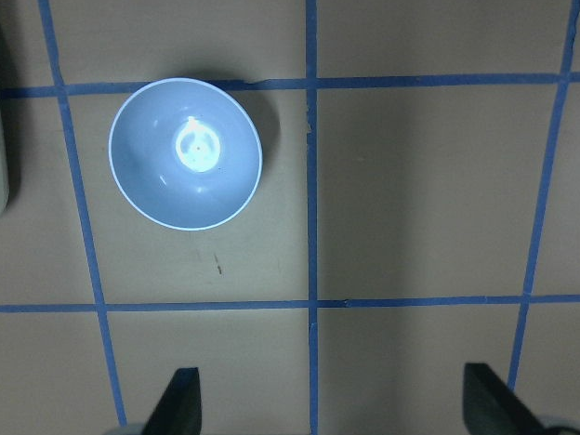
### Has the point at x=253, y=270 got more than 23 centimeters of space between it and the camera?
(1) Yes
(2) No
(1) Yes

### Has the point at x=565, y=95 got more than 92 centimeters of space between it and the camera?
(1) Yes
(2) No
(2) No

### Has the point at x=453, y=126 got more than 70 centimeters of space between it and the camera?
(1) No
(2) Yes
(1) No

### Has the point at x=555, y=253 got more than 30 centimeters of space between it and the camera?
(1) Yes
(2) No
(1) Yes

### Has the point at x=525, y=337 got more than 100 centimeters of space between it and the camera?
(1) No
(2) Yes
(1) No

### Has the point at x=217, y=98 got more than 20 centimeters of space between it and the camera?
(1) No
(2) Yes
(2) Yes

